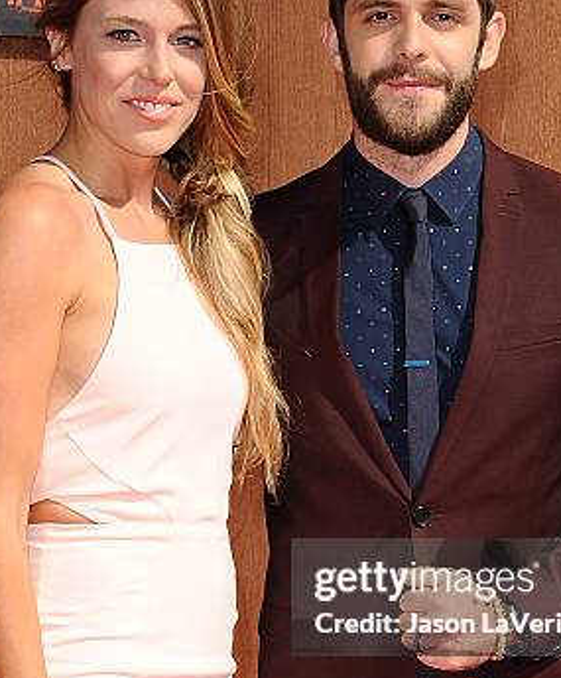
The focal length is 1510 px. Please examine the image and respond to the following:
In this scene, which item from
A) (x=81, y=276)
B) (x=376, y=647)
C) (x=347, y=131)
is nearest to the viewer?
(x=81, y=276)

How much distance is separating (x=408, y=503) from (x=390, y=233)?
39cm

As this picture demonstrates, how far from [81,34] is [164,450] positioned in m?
0.55

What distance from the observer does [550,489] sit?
2.12m

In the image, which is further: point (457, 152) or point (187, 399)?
point (457, 152)

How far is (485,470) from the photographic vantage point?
6.80 feet

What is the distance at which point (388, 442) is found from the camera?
209 centimetres

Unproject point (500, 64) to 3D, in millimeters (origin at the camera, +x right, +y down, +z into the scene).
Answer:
(434, -540, 2996)

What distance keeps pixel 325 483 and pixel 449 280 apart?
336 millimetres

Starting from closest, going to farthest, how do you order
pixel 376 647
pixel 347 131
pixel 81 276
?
1. pixel 81 276
2. pixel 376 647
3. pixel 347 131

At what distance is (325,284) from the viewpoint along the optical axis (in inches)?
84.4

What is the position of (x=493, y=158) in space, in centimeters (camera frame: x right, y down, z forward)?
(31, -26, 221)

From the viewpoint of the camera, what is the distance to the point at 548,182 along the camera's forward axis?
2.20 metres

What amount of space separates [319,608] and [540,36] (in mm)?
1352

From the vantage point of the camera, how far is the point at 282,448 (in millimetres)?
2134

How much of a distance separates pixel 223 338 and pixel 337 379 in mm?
203

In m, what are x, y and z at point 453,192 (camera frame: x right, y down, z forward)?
(0.25, -0.21, 2.17)

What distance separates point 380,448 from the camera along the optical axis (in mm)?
2056

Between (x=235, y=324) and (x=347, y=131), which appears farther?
(x=347, y=131)

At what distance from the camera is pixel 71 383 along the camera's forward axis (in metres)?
1.82

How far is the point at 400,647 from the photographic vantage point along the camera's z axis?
212cm

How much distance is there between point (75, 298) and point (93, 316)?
0.03 meters
